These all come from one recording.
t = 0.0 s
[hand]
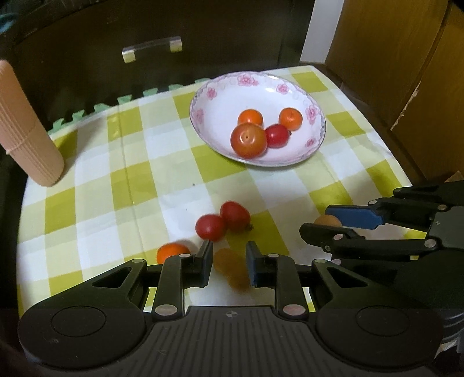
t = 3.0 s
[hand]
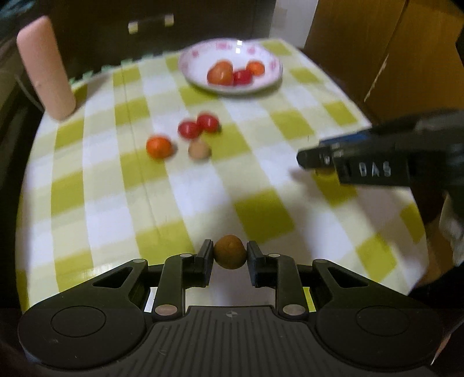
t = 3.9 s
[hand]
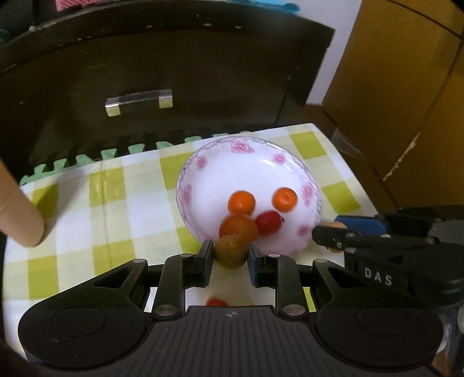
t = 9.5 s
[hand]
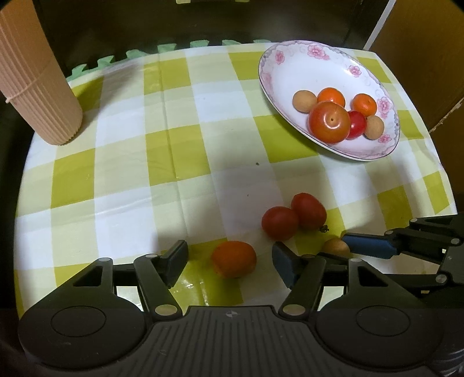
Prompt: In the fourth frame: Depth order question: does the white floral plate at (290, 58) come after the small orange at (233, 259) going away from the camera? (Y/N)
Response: Y

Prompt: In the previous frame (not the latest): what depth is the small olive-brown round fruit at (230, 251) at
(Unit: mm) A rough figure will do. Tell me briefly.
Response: Looks like 138 millimetres.

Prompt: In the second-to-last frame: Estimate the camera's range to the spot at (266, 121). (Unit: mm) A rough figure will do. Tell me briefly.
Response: Around 357 millimetres.

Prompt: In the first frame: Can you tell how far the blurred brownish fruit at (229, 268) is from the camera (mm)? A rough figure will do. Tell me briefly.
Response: Looks like 195 millimetres.

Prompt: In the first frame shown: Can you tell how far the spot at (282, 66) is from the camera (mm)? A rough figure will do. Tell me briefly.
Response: Depth: 358 millimetres.

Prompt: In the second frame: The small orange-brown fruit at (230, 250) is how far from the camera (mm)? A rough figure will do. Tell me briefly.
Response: 138 millimetres.

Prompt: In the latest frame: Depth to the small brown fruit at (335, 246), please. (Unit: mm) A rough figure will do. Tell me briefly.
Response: Roughly 161 millimetres.

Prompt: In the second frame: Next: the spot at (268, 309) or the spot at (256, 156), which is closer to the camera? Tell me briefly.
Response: The spot at (268, 309), by the look of it.

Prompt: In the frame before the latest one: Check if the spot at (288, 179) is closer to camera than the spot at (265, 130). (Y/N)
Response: Y

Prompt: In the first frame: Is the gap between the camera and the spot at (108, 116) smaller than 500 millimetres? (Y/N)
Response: Y

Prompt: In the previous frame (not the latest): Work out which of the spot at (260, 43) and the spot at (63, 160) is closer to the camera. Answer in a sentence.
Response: The spot at (260, 43) is nearer the lens.

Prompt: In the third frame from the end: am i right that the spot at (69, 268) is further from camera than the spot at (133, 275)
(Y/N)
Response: Y

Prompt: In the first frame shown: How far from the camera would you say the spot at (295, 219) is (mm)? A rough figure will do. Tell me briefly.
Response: 236 millimetres, roughly.

